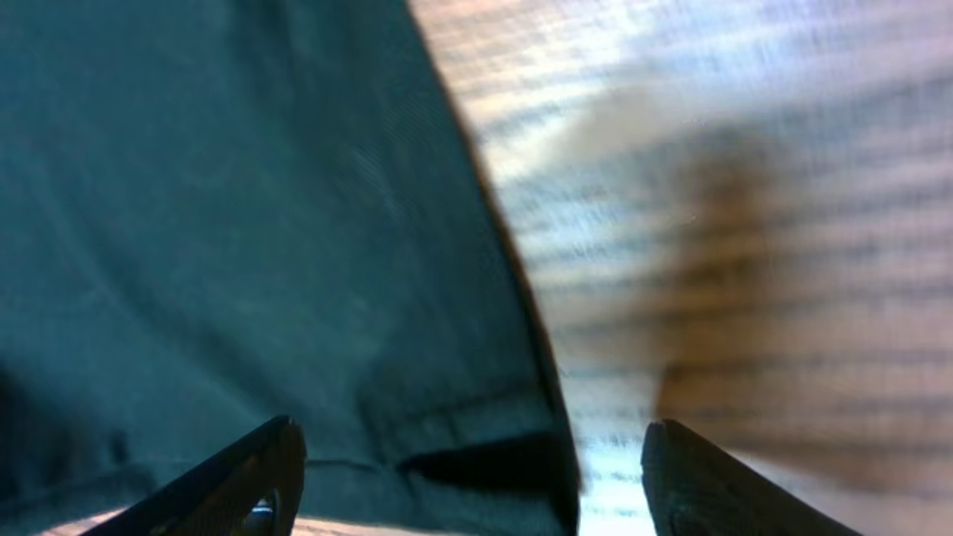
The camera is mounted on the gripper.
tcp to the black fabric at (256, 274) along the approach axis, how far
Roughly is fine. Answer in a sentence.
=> The along-axis distance from the fingertips to the black fabric at (256, 274) works out to 4 centimeters.
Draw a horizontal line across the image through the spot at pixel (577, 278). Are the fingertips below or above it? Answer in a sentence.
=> In the image, the fingertips are below the spot at pixel (577, 278).
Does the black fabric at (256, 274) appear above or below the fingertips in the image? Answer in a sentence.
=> In the image, the black fabric at (256, 274) is above the fingertips.
